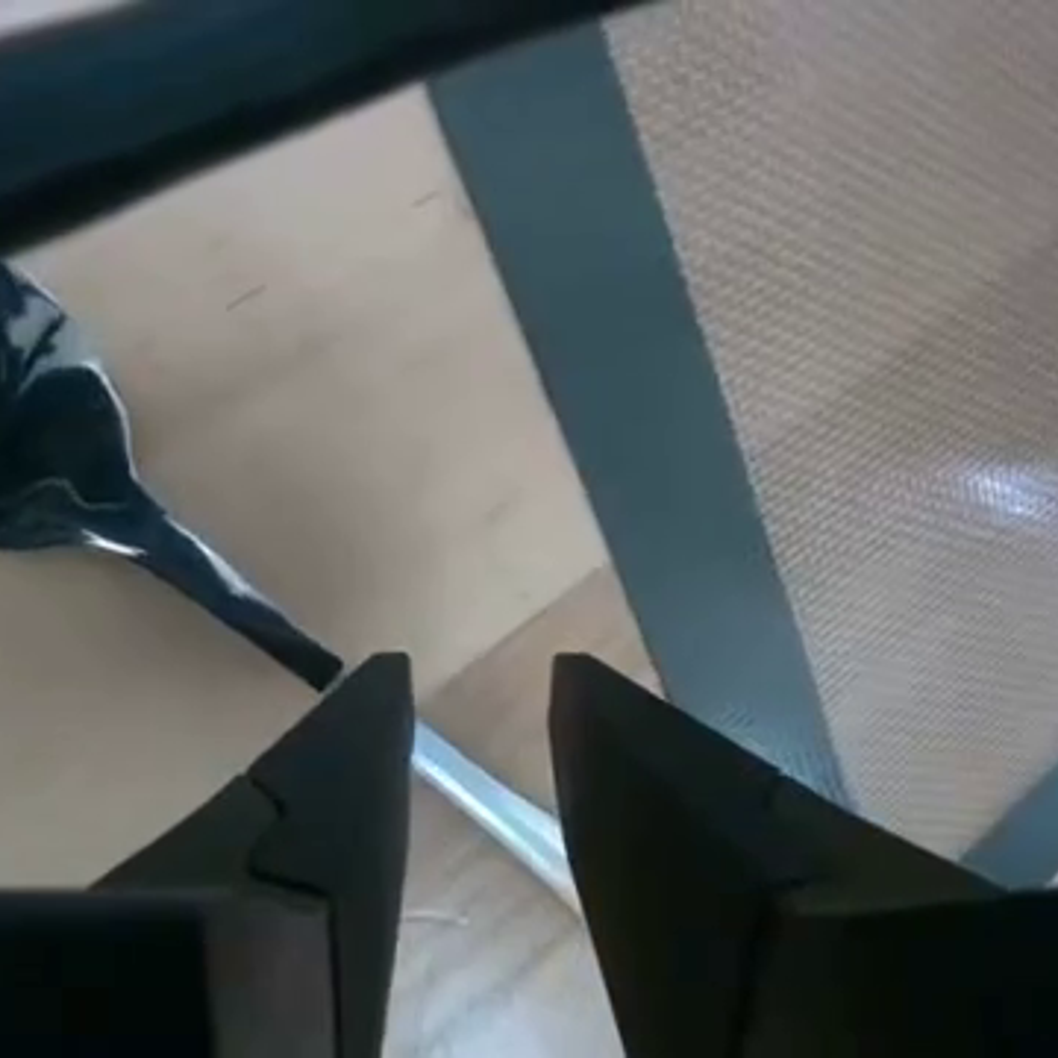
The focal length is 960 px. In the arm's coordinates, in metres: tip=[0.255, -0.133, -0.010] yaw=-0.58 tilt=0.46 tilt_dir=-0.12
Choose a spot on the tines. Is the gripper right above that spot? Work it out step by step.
Tines: pixel (10, 442)
Spot straight below the gripper: (464, 692)
Error right in the image ~ -0.049 m
Error up in the image ~ 0.030 m
Image right, in the arm's axes = (cos(yaw), sin(yaw)) = (cos(-0.58), sin(-0.58)) = (0.836, -0.548)
Image up, in the arm's axes = (-sin(yaw), cos(yaw)) = (0.548, 0.836)
Move = error right * image right + error up * image up = -0.049 * (0.836, -0.548) + 0.030 * (0.548, 0.836) = (-0.025, 0.052) m
Goal = tip + move = (0.255, -0.133) + (-0.025, 0.052) = (0.230, -0.081) m
Distance to move = sqrt((-0.025)**2 + 0.052**2) = 0.058 m
Lined up (within 0.02 m)? 0.058 >= 0.02, so no
